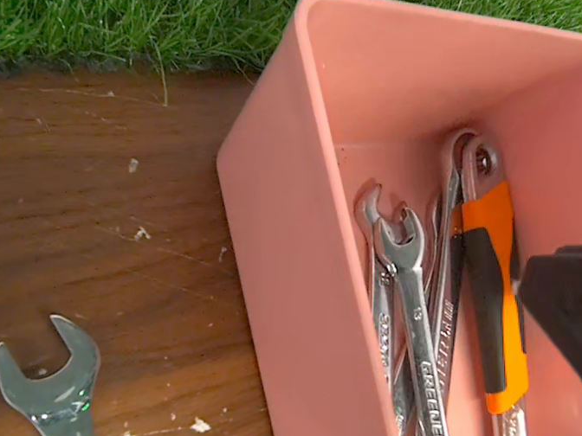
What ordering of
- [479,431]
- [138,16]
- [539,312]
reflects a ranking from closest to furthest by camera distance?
[539,312] < [138,16] < [479,431]

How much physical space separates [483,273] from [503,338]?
0.031m

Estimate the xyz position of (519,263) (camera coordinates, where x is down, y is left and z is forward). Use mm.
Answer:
(23, -119, 289)

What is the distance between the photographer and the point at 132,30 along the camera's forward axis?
0.727ft

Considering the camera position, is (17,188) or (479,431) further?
(479,431)

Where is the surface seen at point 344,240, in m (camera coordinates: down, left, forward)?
(0.006, -0.015, 0.159)

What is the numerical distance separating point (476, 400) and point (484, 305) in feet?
0.151

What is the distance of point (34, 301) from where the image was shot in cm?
19.6

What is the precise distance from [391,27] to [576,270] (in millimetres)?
92

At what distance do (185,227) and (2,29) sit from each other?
0.268 ft

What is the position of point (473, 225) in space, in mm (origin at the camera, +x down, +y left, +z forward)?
(5, -92, 281)

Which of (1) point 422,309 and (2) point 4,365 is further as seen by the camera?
(1) point 422,309

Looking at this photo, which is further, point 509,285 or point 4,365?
point 509,285

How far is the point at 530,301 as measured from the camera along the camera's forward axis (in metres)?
0.185

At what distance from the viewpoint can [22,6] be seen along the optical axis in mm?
206

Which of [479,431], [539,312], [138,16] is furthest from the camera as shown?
[479,431]

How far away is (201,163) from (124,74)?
0.131 ft

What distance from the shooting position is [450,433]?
0.873ft

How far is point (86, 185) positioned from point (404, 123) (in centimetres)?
14.1

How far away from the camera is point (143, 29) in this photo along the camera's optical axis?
0.732ft

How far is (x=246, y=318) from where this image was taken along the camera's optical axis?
0.229 metres

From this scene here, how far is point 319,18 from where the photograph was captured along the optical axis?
0.176 metres

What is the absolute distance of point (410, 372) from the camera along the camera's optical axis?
0.258 meters
